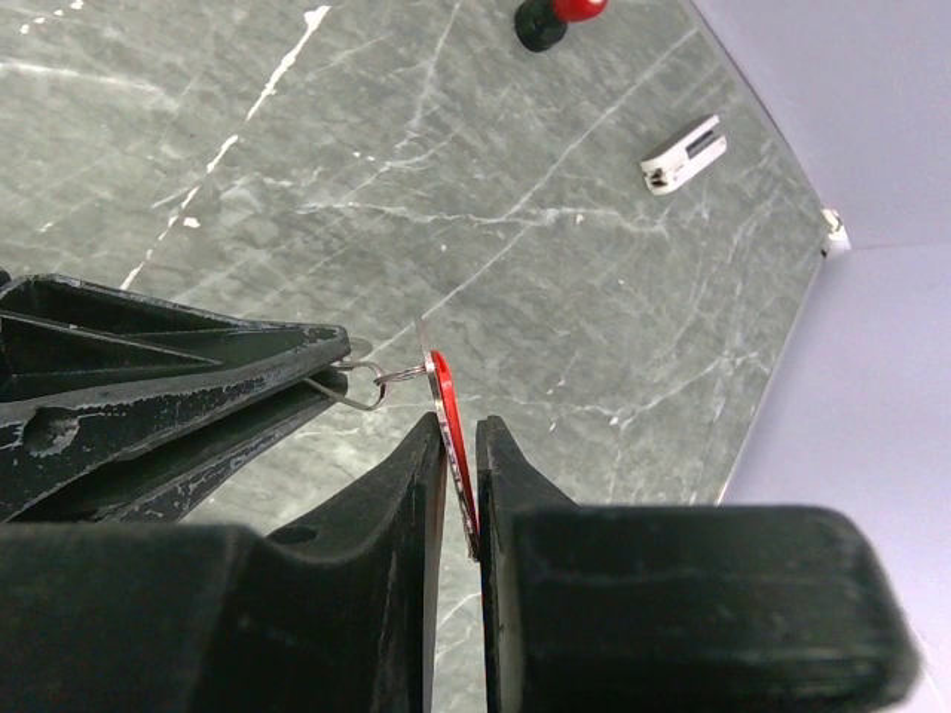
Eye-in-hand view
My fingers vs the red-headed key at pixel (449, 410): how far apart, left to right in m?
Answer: 0.005 left
